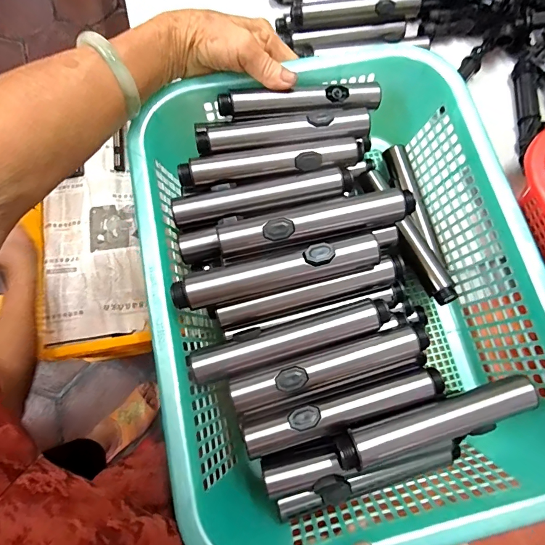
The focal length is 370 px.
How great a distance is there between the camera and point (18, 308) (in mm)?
538

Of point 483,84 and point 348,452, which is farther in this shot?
point 483,84

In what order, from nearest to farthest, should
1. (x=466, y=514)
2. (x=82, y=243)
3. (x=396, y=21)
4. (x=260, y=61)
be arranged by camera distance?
1. (x=466, y=514)
2. (x=260, y=61)
3. (x=396, y=21)
4. (x=82, y=243)

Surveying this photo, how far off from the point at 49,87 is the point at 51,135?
1.24 inches

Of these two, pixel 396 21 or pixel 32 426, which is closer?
pixel 396 21

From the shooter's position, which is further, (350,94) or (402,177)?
(402,177)

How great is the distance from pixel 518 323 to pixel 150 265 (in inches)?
11.78

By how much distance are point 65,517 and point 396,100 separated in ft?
1.37

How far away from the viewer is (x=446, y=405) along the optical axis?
0.27 meters

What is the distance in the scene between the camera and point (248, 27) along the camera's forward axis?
1.014 ft

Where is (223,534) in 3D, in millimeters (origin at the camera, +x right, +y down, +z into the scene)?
(-33, 181, 267)

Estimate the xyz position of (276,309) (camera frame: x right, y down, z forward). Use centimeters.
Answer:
(0.4, 2.7, 28.8)

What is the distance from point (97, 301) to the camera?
0.86 metres

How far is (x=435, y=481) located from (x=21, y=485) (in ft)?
0.89

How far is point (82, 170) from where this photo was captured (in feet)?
3.07

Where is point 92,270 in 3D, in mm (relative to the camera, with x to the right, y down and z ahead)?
(-415, -7, 882)

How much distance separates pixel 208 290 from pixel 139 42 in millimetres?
198

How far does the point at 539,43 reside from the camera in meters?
0.45

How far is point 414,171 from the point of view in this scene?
393 millimetres

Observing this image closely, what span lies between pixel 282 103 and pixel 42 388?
1.02 meters

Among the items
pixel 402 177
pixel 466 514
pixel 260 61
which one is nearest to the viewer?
pixel 466 514

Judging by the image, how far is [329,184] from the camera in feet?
1.02

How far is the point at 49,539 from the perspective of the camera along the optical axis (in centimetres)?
18.5
